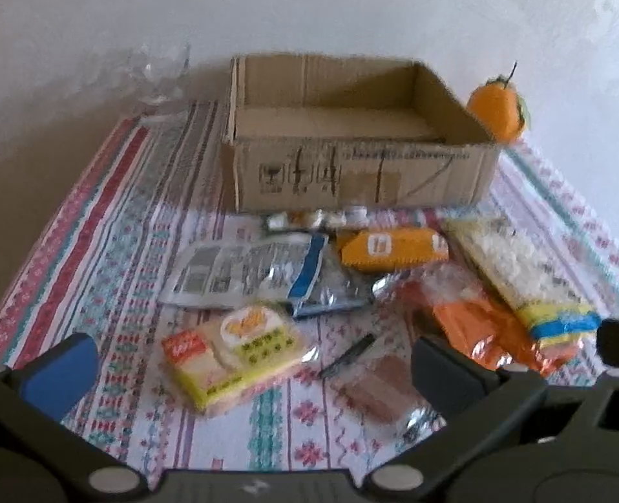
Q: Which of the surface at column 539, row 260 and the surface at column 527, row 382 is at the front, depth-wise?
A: the surface at column 527, row 382
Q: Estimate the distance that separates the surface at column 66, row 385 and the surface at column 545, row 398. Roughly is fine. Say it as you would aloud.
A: eleven centimetres
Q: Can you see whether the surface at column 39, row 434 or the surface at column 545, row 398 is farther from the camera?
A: the surface at column 545, row 398
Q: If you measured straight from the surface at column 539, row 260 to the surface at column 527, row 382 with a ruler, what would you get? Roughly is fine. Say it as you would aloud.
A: thirty centimetres
